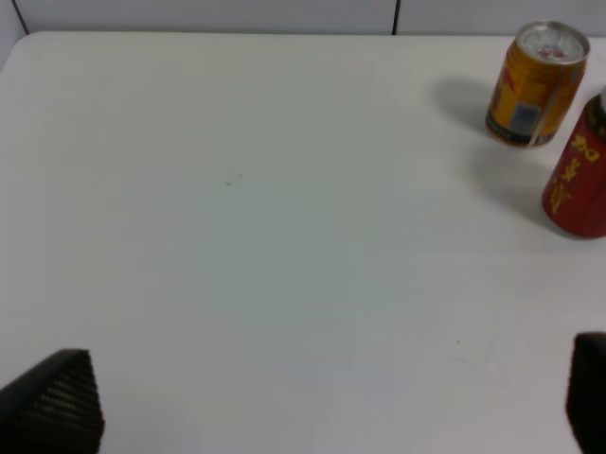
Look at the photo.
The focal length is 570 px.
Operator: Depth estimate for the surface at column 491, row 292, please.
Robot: ~40.2 cm.
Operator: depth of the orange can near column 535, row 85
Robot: ~45.4 cm.
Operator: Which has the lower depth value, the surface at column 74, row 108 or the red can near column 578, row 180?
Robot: The red can near column 578, row 180.
